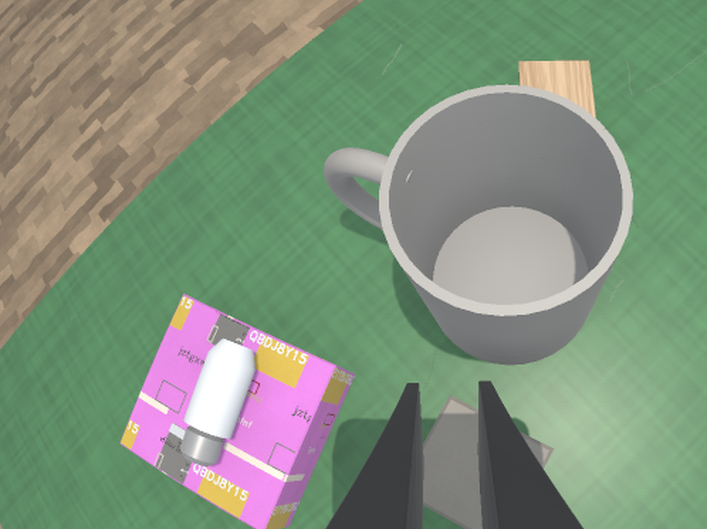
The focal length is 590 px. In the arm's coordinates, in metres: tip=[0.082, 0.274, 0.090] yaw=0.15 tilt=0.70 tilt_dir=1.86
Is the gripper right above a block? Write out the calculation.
Block: at (459, 465)
Spot straight below the gripper: (486, 435)
Offset right in the image ≈ -0.010 m
Offset up in the image ≈ -0.011 m
Image right, in the arm's axes = (cos(yaw), sin(yaw)) = (cos(0.15), sin(0.15)) = (0.989, 0.149)
Image up, in the arm's axes = (-sin(yaw), cos(yaw)) = (-0.149, 0.989)
Move = offset right × image right + offset up × image up = -0.010 × (0.989, 0.149) + (-0.011) × (-0.149, 0.989) = (-0.008, -0.012) m
Goal = tip + move = (0.082, 0.274) + (-0.008, -0.012) = (0.074, 0.262) m
Distance to move = √((-0.008)² + (-0.012)²) = 0.014 m
Lined up (within 0.02 m)? 0.014 < 0.02, so yes
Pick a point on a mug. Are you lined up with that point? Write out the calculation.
Mug: at (499, 216)
Spot straight below the gripper: (486, 435)
Offset right in the image ≈ 0.009 m
Offset up in the image ≈ 0.097 m
Image right, in the arm's axes = (cos(yaw), sin(yaw)) = (cos(0.15), sin(0.15)) = (0.989, 0.149)
Image up, in the arm's axes = (-sin(yaw), cos(yaw)) = (-0.149, 0.989)
Move = offset right × image right + offset up × image up = 0.009 × (0.989, 0.149) + 0.097 × (-0.149, 0.989) = (-0.006, 0.097) m
Goal = tip + move = (0.082, 0.274) + (-0.006, 0.097) = (0.076, 0.371) m
Distance to move = √((-0.006)² + 0.097²) = 0.097 m
Lined up (within 0.02 m)? 0.097 ≥ 0.02, so no
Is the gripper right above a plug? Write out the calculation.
Plug: at (216, 402)
Spot straight below the gripper: (486, 435)
Offset right in the image ≈ -0.100 m
Offset up in the image ≈ 0.013 m
Image right, in the arm's axes = (cos(yaw), sin(yaw)) = (cos(0.15), sin(0.15)) = (0.989, 0.149)
Image up, in the arm's axes = (-sin(yaw), cos(yaw)) = (-0.149, 0.989)
Move = offset right × image right + offset up × image up = -0.100 × (0.989, 0.149) + 0.013 × (-0.149, 0.989) = (-0.101, -0.002) m
Goal = tip + move = (0.082, 0.274) + (-0.101, -0.002) = (-0.019, 0.272) m
Distance to move = √((-0.101)² + (-0.002)²) = 0.101 m
Lined up (within 0.02 m)? 0.101 ≥ 0.02, so no
